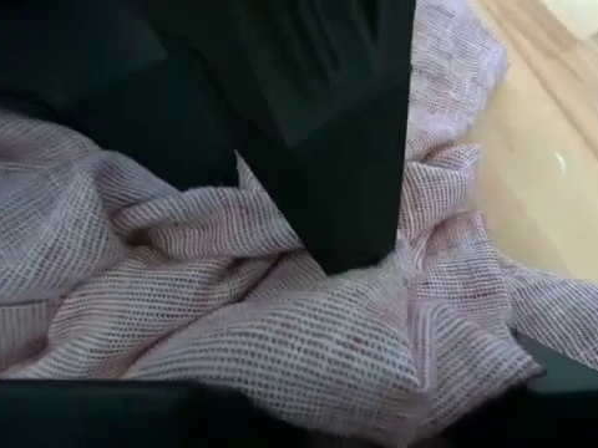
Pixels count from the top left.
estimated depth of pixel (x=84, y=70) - 0.114 metres
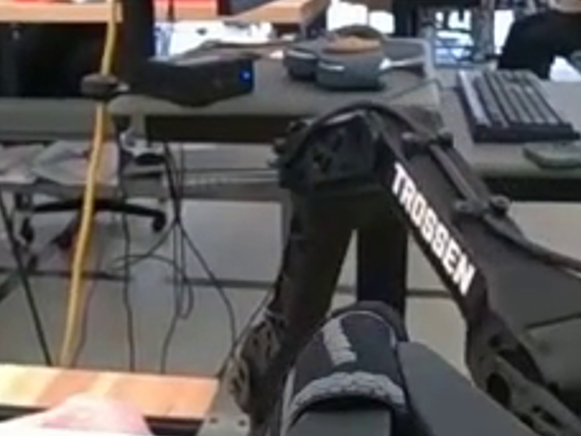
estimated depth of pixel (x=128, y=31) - 1.104 metres
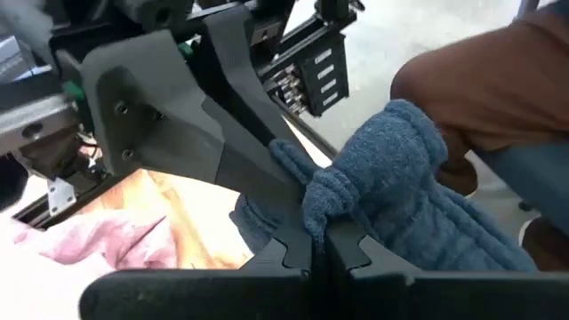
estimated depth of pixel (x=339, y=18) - 0.609 metres
